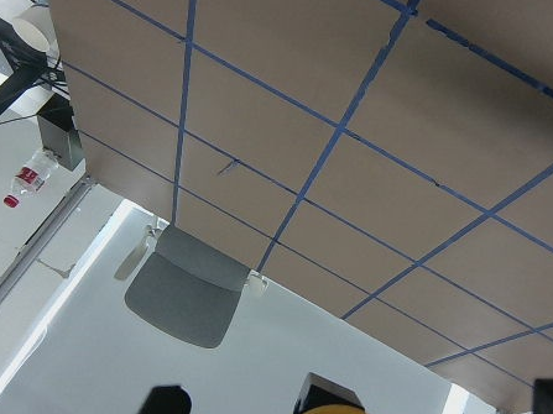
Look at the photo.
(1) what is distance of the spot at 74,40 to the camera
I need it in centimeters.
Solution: 90.9
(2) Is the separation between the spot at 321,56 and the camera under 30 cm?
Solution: no
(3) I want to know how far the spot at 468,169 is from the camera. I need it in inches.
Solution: 28.9
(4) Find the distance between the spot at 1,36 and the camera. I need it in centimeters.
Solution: 118.2
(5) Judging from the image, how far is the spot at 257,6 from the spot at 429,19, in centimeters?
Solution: 20.8
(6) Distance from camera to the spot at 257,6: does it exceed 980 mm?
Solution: no
